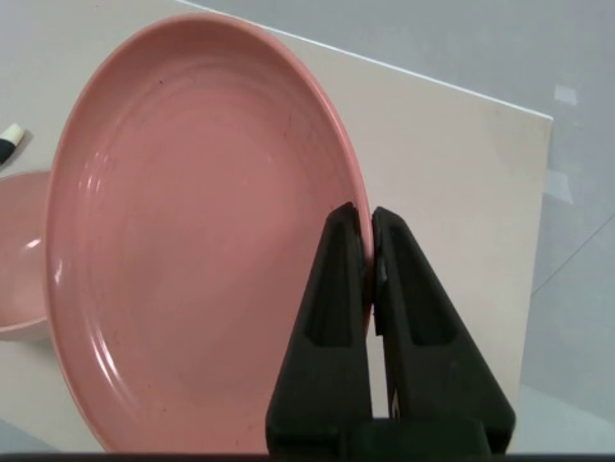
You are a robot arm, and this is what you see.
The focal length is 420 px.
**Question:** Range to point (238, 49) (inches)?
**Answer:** 5.8 inches from the camera.

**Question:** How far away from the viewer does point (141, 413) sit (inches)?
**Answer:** I'd say 6.9 inches.

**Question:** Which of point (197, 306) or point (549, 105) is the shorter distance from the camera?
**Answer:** The closer one is point (197, 306).

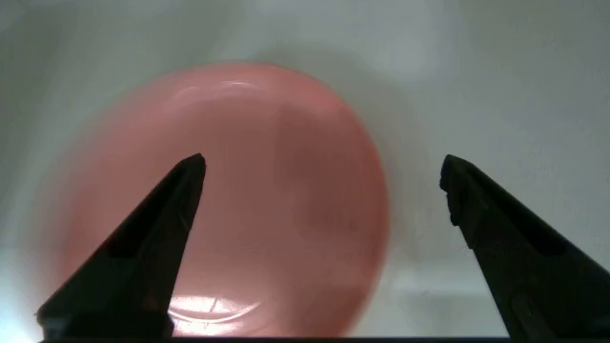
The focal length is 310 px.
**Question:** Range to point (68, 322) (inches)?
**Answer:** 2.5 inches from the camera.

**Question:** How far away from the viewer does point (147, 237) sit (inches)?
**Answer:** I'd say 3.4 inches.

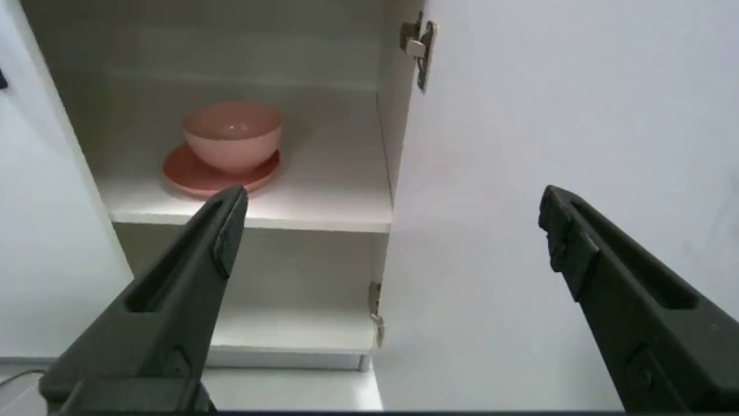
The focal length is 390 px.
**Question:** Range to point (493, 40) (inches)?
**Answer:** 9.4 inches from the camera.

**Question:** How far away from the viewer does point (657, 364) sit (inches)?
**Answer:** I'd say 2.7 inches.

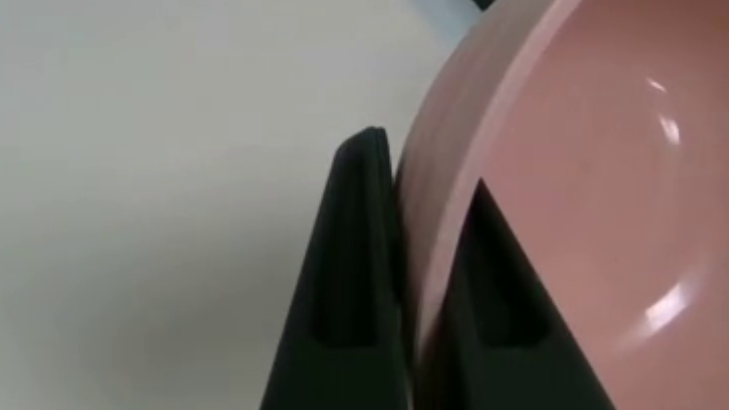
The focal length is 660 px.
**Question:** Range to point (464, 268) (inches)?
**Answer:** 3.4 inches from the camera.

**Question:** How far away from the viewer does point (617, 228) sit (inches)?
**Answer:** I'd say 6.4 inches.

